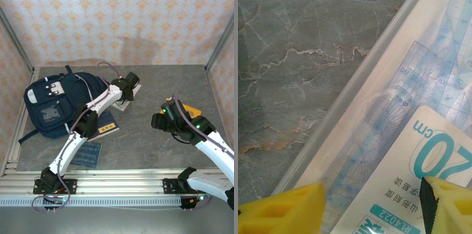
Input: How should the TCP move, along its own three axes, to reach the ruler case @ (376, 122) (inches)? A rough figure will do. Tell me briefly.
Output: That's 0 inches to the right, 1 inch up and 1 inch forward.
